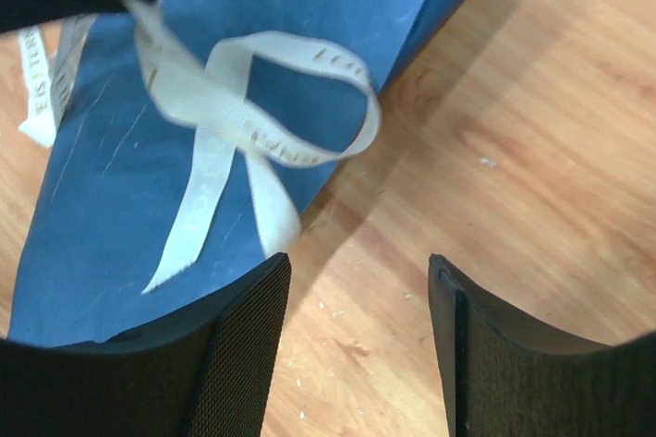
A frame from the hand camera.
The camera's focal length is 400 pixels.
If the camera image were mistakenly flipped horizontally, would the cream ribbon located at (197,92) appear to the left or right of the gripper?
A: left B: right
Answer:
B
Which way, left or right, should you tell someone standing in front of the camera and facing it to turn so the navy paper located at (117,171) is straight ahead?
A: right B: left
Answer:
A
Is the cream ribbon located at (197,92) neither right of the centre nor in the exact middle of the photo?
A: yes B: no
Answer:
A
